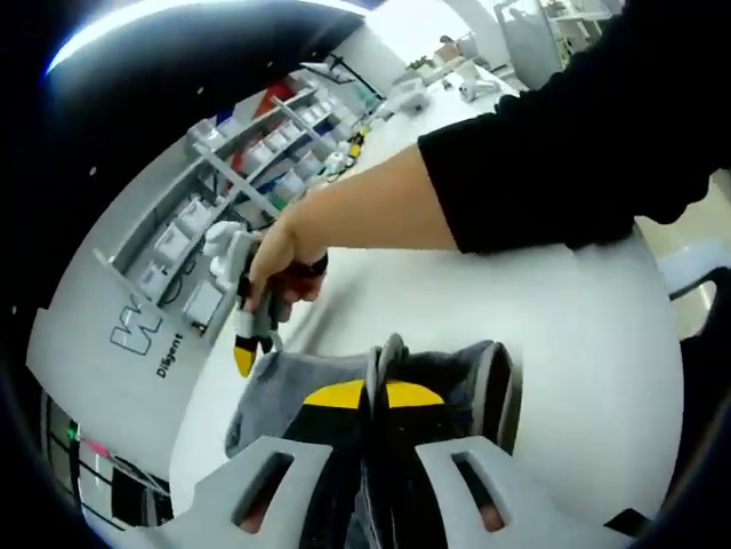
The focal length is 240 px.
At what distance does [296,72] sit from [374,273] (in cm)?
521.6

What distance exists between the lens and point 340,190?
20.8 cm

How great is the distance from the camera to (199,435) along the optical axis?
1.325 ft

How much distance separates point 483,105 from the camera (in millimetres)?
407

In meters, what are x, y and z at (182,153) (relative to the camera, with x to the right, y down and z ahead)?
(-2.450, -1.560, 2.165)

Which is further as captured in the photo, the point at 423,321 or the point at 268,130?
the point at 268,130

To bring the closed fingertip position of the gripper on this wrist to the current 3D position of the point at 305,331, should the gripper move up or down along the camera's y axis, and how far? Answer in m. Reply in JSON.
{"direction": "down", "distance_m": 0.033}

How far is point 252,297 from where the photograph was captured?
0.252 meters

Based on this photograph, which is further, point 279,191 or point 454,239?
point 279,191

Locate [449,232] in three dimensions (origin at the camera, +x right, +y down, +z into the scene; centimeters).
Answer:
(6.3, -3.2, 18.4)

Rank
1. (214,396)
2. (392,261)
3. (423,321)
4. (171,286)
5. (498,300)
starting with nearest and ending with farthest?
(498,300), (423,321), (392,261), (214,396), (171,286)

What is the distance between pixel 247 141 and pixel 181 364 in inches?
114.21

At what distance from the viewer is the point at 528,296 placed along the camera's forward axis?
0.475 ft

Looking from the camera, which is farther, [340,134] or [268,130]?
[340,134]

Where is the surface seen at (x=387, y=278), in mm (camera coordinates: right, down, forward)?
(21, 6, 277)

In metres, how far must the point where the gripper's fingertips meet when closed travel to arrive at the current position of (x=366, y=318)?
0.134

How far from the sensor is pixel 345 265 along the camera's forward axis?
37.6cm

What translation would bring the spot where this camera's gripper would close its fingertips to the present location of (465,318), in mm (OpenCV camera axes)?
(76, -16, 50)

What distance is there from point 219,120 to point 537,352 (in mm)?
4158

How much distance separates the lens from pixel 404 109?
76.4 centimetres

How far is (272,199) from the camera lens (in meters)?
2.831

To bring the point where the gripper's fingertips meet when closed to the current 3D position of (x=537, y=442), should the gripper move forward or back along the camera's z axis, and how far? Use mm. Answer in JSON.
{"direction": "back", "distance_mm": 41}

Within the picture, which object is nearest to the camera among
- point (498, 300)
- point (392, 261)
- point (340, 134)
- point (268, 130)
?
point (498, 300)

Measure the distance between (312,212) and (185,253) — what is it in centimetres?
204.7

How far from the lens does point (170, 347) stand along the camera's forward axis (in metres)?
1.768

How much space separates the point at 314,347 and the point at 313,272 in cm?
9.6

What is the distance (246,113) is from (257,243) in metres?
4.219
